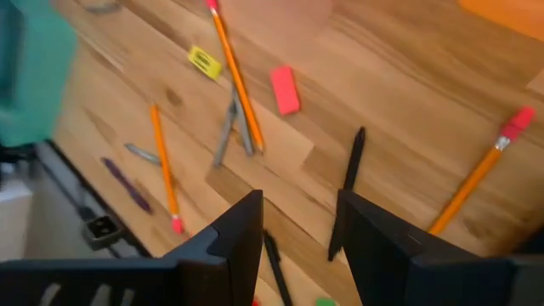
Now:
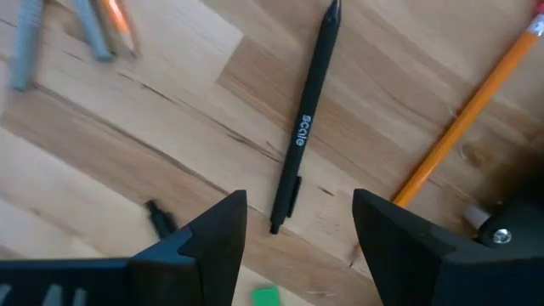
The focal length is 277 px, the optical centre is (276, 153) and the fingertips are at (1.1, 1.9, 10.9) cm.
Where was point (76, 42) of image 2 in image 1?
[240, 147]
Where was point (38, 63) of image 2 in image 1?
[224, 154]
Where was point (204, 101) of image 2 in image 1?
[294, 178]
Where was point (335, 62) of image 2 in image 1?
[365, 160]
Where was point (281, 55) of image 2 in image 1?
[335, 155]
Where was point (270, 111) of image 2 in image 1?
[328, 185]
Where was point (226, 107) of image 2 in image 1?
[305, 181]
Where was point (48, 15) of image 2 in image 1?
[230, 135]
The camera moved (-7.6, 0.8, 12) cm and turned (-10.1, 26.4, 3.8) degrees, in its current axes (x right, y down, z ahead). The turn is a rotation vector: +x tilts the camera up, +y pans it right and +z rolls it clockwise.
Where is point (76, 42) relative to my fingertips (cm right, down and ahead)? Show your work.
Same point in image 1: (240, 147)
Lens distortion: small
Corrected for the turn = (240, 147) rotated by (10.1, -26.4, -3.8) degrees = (85, 98)
Parallax in y = 98 - 42 = 56 px
Pixels from centre = 98 - 153 = -55 px
Depth = (focal length × move down - pixels from centre × move ahead) / parallax = (277 × 0.8 - (-55) × 12) / 56 = (221.6 - (-660)) / 56 = 881.6 / 56 = 15.7 cm
Right of the camera ≈ -11.4 cm
Down from the camera ≈ -6.5 cm
From the fingertips = (right, down, depth) - fingertips = (-11.4, -6.5, 15.7) - (1.1, 1.9, 10.9) = (-12.5, -8.4, 4.8) cm
Would closing now pinch that exact spot? no
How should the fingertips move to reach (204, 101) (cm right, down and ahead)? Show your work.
Same point in image 1: (294, 178)
Lens distortion: small
Corrected for the turn = (294, 178) rotated by (10.1, -26.4, -3.8) degrees = (160, 131)
Parallax in x = 160 - 204 = -44 px
Pixels from centre = 160 - 276 = -116 px
Depth = (focal length × move right - pixels from centre × move ahead) / parallax = (277 × (-7.6) - (-116) × 12) / (-44) = (-2105.2 - (-1392)) / (-44) = -713.2 / (-44) = 16.2 cm
Right of the camera = (x - centre x) × depth / focal length = (204 - 276) × 16.2 / 277 = -4.2 cm
Down from the camera = (y - centre y) × depth / focal length = (101 - 153) × 16.2 / 277 = -3.0 cm
From the fingertips = (right, down, depth) - fingertips = (-4.2, -3.0, 16.2) - (1.1, 1.9, 10.9) = (-5.3, -4.9, 5.3) cm
Would closing now pinch that exact spot? no
